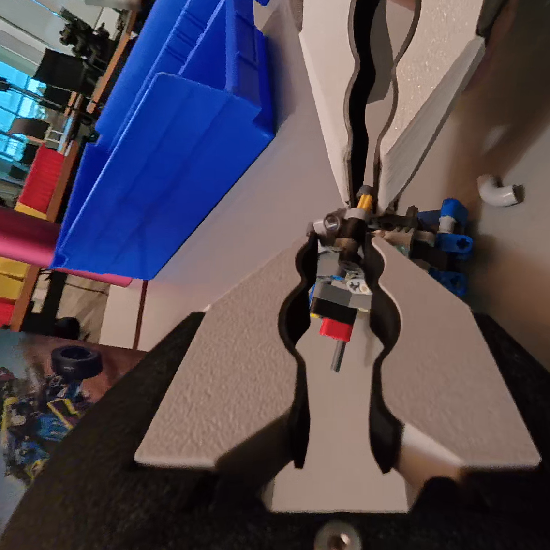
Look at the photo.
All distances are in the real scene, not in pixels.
Distance (the spot at pixel (109,145), the spot at pixel (505,112)) - 54 centimeters
camera proximity the spot at pixel (269,39) vs the spot at pixel (280,507) - The spot at pixel (280,507)
more remote of the spot at pixel (275,4) and the spot at pixel (124,528) - The spot at pixel (275,4)
depth reading for the spot at pixel (109,145) - 59 centimeters
